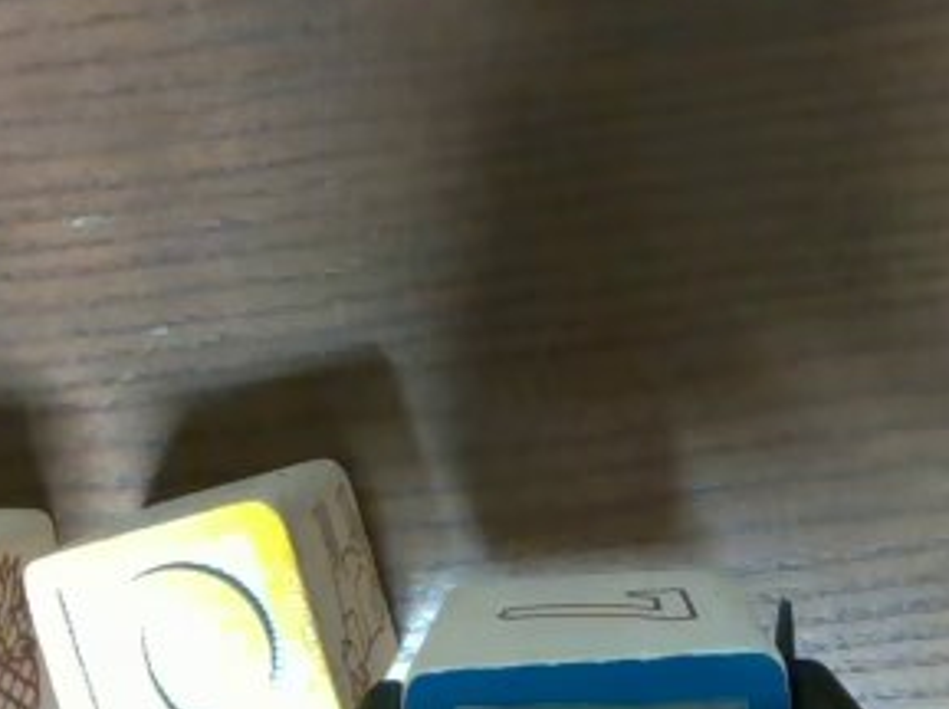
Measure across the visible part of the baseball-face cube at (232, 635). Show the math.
Physical size ~ 3.7 cm
Endpoints: (56, 685), (378, 594)
Size in pixels = sqrt((378 - 56)**2 + (685 - 594)**2) = 335 px
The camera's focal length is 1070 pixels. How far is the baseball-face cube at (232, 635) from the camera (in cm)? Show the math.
Distance = focal length * physical size / size in pixels = 1070 * 3.7 / 335 = 11.8 cm
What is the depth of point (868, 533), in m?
0.14
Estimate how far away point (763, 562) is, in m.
0.14
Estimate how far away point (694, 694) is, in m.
0.08
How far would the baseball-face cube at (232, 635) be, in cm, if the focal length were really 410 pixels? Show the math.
Distance = focal length * physical size / size in pixels = 410 * 3.7 / 335 = 4.5 cm
